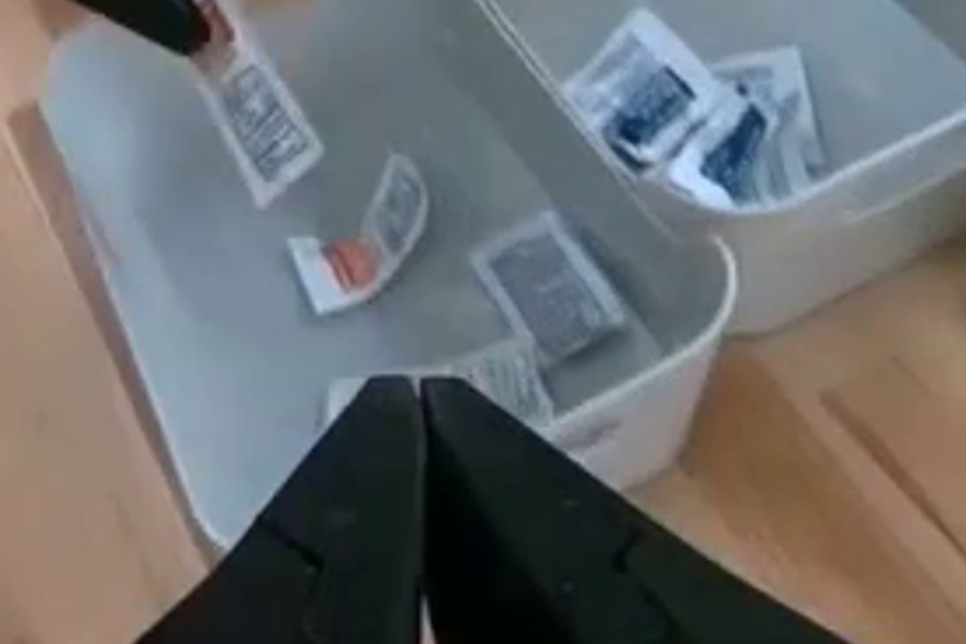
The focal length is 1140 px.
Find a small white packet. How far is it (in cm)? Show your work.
Location: (344, 271)
Opposite edges: (305, 289), (424, 191)
Span in pixels = √((424 − 305)² + (289 − 191)²) = 154 px
Actual span ≈ 5.3 cm
Depth = focal length × actual span / span in pixels = 1140 × 5.3 / 154 = 39.2 cm
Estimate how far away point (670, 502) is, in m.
0.313
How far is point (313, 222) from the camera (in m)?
0.391
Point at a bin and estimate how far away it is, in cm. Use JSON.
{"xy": [407, 71], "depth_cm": 41.5}
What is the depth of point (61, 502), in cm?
36.2
